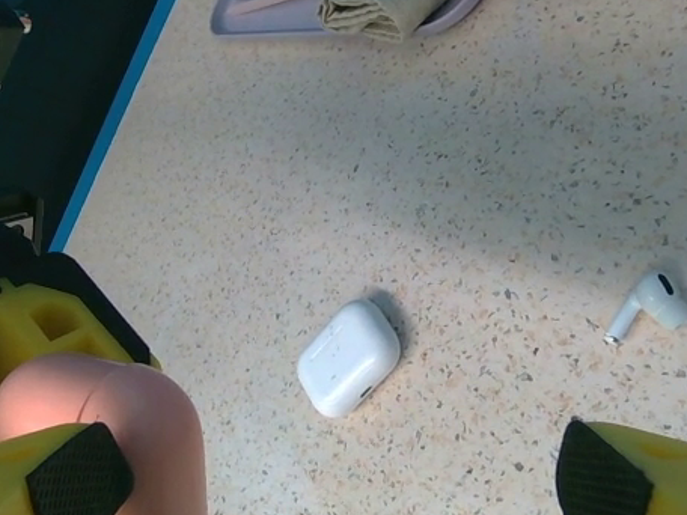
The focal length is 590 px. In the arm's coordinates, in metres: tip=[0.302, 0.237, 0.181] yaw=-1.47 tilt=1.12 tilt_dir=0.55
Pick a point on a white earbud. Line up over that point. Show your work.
White earbud: pixel (651, 304)
Where the gripper would land: (656, 498)
Offset right in the image ≈ 0.017 m
Offset up in the image ≈ 0.065 m
Image right, in the arm's axes = (cos(yaw), sin(yaw)) = (cos(-1.47), sin(-1.47)) = (0.101, -0.995)
Image up, in the arm's axes = (-sin(yaw), cos(yaw)) = (0.995, 0.101)
Move = offset right × image right + offset up × image up = 0.017 × (0.101, -0.995) + 0.065 × (0.995, 0.101) = (0.066, -0.010) m
Target = tip + move = (0.302, 0.237) + (0.066, -0.010) = (0.368, 0.227) m
Length of the move = √(0.066² + (-0.010)²) = 0.067 m
Lined up already (within 0.02 m)? 0.067 ≥ 0.02, so no
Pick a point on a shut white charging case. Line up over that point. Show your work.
Shut white charging case: pixel (350, 356)
Where the gripper would land: (656, 498)
Offset right in the image ≈ -0.122 m
Offset up in the image ≈ 0.071 m
Image right, in the arm's axes = (cos(yaw), sin(yaw)) = (cos(-1.47), sin(-1.47)) = (0.101, -0.995)
Image up, in the arm's axes = (-sin(yaw), cos(yaw)) = (0.995, 0.101)
Move = offset right × image right + offset up × image up = -0.122 × (0.101, -0.995) + 0.071 × (0.995, 0.101) = (0.058, 0.129) m
Target = tip + move = (0.302, 0.237) + (0.058, 0.129) = (0.360, 0.366) m
Length of the move = √(0.058² + 0.129²) = 0.141 m
Lined up already (within 0.02 m)? 0.141 ≥ 0.02, so no
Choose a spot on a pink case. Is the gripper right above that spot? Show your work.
Pink case: pixel (166, 469)
Where the gripper would land: (656, 498)
Offset right in the image ≈ -0.025 m
Offset up in the image ≈ -0.001 m
Image right, in the arm's axes = (cos(yaw), sin(yaw)) = (cos(-1.47), sin(-1.47)) = (0.101, -0.995)
Image up, in the arm's axes = (-sin(yaw), cos(yaw)) = (0.995, 0.101)
Move = offset right × image right + offset up × image up = -0.025 × (0.101, -0.995) + (-0.001) × (0.995, 0.101) = (-0.004, 0.025) m
Target = tip + move = (0.302, 0.237) + (-0.004, 0.025) = (0.298, 0.262) m
Length of the move = √((-0.004)² + 0.025²) = 0.025 m
Lined up (within 0.02 m)? 0.025 ≥ 0.02, so no
